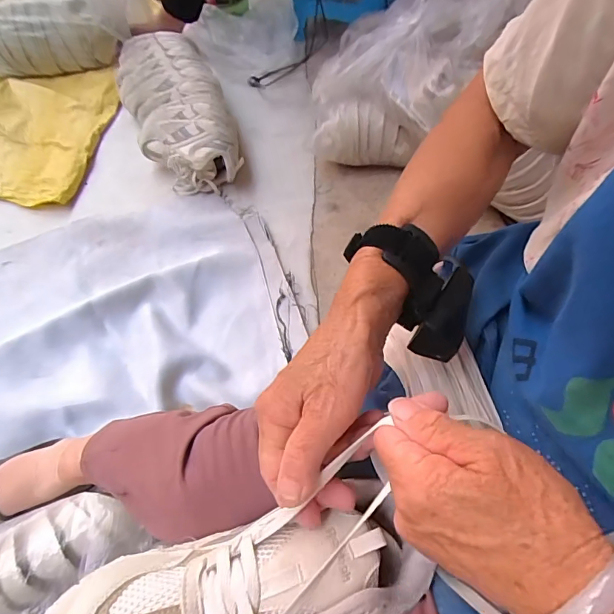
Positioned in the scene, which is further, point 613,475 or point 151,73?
point 151,73

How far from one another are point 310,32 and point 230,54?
0.28 meters

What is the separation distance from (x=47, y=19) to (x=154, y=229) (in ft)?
2.46

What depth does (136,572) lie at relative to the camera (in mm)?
268

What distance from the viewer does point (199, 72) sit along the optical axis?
101.1 cm

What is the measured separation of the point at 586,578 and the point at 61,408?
72.1 centimetres

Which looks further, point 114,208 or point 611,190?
point 114,208

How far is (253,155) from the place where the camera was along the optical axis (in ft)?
3.29

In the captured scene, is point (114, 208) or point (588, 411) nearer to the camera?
point (588, 411)

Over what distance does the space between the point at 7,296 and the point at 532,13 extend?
953 millimetres

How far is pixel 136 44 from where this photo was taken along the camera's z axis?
1.12 meters

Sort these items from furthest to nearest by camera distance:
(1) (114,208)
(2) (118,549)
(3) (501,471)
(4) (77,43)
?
(4) (77,43)
(1) (114,208)
(2) (118,549)
(3) (501,471)

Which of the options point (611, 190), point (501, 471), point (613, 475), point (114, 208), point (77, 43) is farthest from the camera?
point (77, 43)

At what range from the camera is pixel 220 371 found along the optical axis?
2.414 ft

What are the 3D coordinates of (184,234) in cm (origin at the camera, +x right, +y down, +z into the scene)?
(-25.3, -14.9, 89.6)

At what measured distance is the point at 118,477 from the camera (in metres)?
0.43

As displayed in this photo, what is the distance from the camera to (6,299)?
2.805 feet

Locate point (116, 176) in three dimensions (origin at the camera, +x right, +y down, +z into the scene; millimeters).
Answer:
(-454, -311, 1033)

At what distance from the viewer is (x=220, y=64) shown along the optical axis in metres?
1.22

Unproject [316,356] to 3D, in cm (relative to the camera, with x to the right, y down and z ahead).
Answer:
(0.5, 2.9, 25.2)

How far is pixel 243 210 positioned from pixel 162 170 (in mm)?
226

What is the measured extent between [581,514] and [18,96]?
1524mm

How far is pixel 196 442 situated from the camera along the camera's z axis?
0.36 meters
